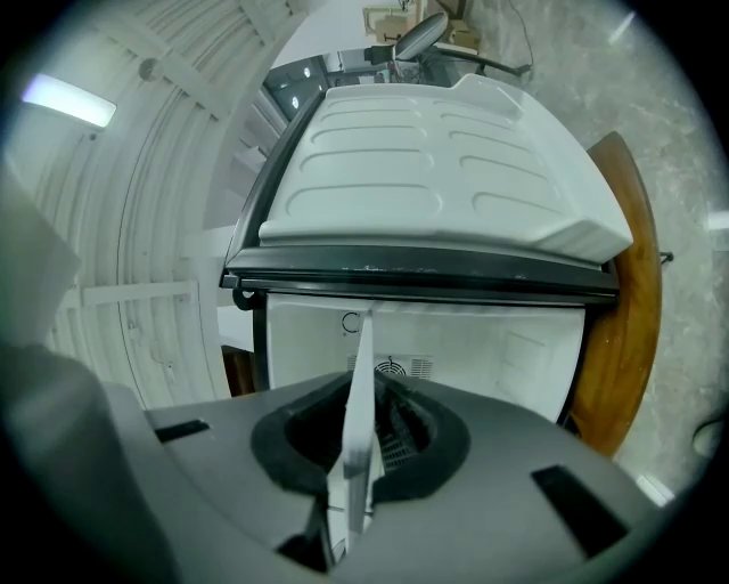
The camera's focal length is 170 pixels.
which farther the point at <359, 146> or the point at <391, 240>: point at <359, 146>
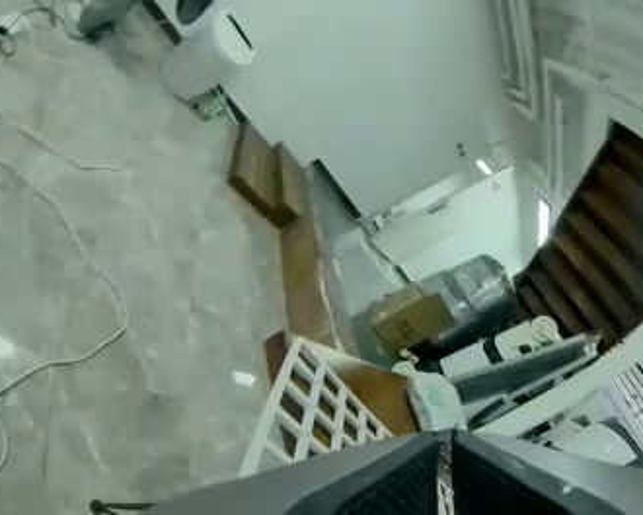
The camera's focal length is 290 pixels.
which farther the point at <221, 196> or the point at <482, 428>: point at <221, 196>
